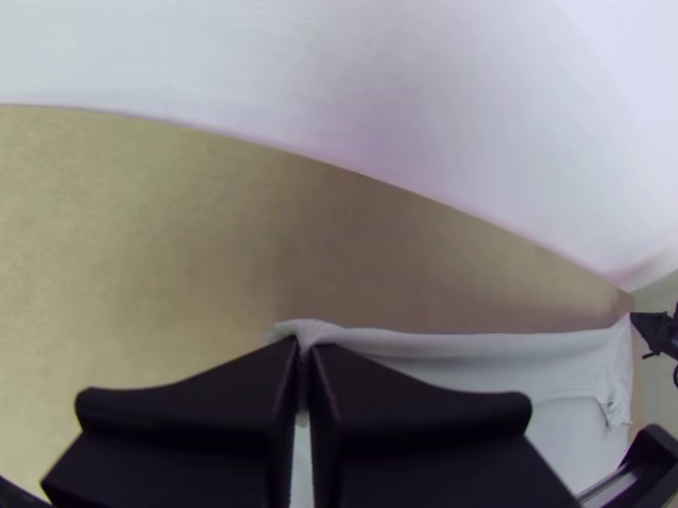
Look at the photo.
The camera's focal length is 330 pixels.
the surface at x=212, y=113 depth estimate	16.9 cm
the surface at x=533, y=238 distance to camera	30.7 cm
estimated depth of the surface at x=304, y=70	15.1 cm
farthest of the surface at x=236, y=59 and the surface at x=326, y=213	the surface at x=326, y=213
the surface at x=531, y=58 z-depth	13.4 cm
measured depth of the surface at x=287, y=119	18.3 cm
